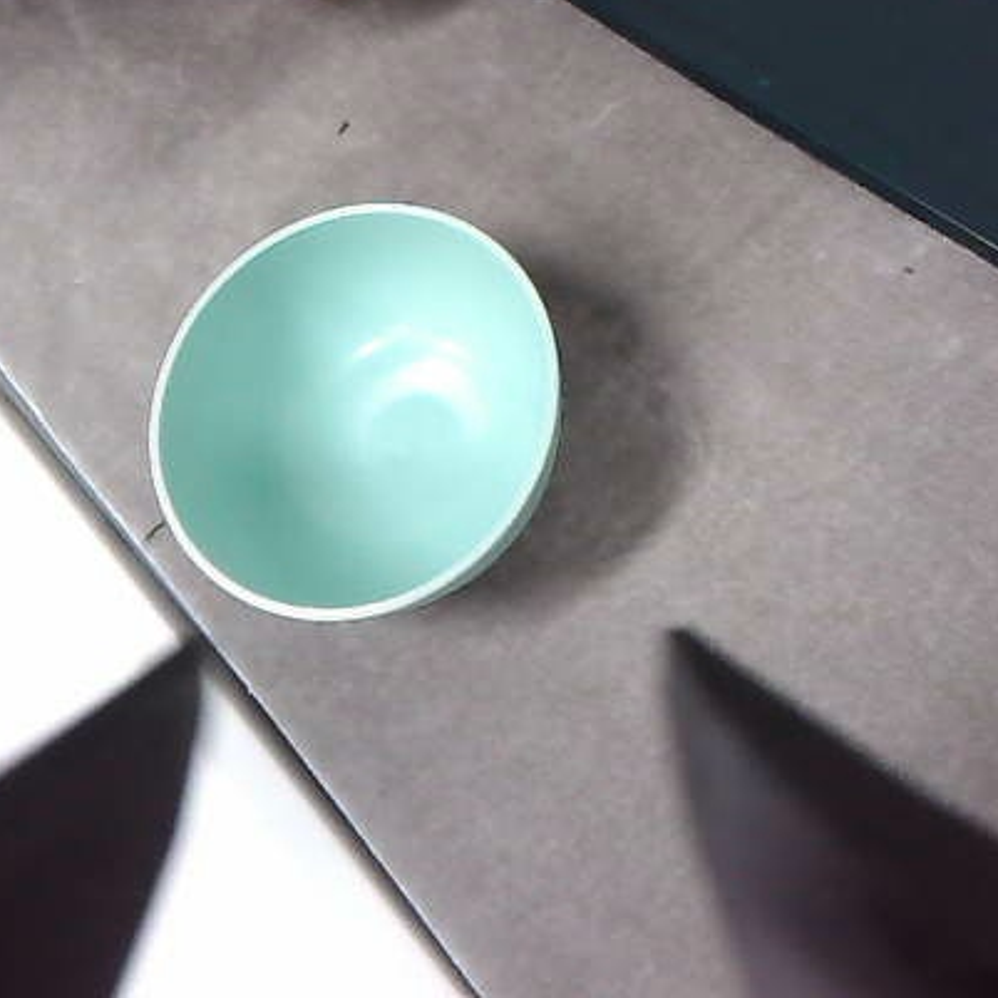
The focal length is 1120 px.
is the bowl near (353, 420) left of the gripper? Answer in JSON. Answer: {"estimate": true}
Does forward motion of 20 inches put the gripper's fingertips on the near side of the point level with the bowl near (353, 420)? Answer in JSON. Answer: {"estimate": false}
